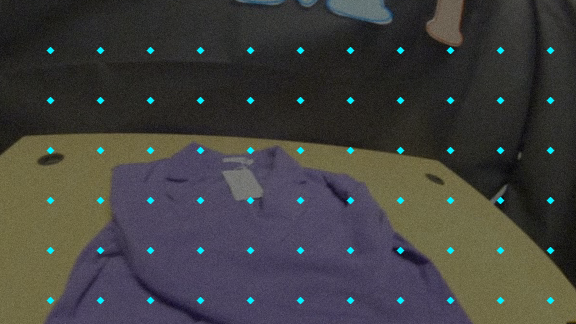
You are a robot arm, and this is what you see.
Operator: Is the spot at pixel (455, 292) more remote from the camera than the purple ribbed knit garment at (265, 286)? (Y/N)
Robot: Y.
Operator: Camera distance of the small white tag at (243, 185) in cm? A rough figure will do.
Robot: About 54 centimetres from the camera.
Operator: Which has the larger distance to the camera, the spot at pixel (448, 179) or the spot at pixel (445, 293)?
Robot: The spot at pixel (448, 179) is further away.
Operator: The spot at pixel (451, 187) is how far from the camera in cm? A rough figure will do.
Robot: Maybe 77 centimetres.
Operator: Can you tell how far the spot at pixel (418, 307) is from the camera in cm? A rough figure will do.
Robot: 31 centimetres, roughly.
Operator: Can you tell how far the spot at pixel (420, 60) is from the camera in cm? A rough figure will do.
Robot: I'd estimate 79 centimetres.
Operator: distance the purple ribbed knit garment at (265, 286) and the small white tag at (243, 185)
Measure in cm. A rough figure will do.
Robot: My estimate is 28 centimetres.
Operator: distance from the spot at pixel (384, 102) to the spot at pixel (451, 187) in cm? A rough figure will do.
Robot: Around 32 centimetres.
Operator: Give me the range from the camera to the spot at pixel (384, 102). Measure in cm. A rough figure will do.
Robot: Estimated at 84 centimetres.
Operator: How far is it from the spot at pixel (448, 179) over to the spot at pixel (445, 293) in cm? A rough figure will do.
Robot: The distance is about 55 centimetres.
